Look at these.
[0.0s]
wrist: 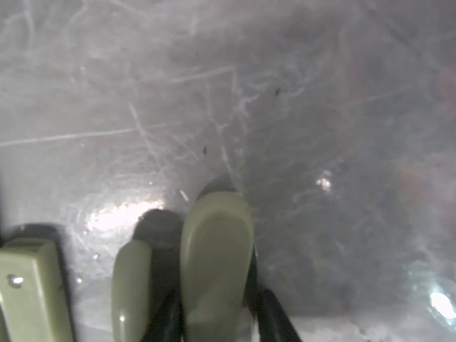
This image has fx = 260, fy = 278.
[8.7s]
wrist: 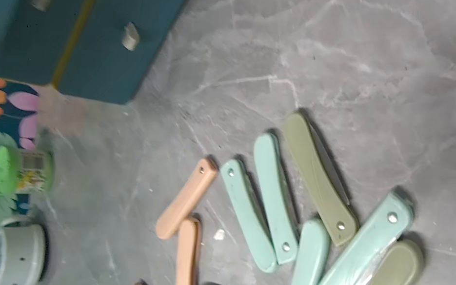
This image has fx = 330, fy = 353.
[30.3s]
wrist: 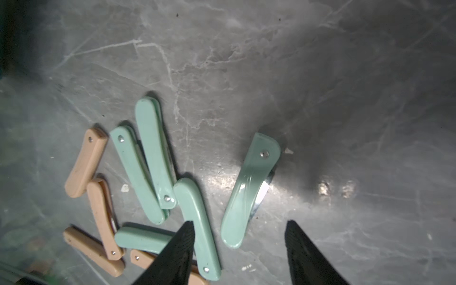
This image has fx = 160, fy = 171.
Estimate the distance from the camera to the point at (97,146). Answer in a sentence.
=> As far as I can tell, the point at (97,146) is 6.5 inches from the camera.
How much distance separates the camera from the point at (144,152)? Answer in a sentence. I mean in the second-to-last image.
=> The distance from the camera to the point at (144,152) is 16.4 inches.
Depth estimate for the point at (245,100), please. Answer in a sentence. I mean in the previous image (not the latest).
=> From the lens, the point at (245,100) is about 12.0 inches away.
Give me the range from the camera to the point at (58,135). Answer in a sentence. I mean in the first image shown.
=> The point at (58,135) sits 3.2 inches from the camera.
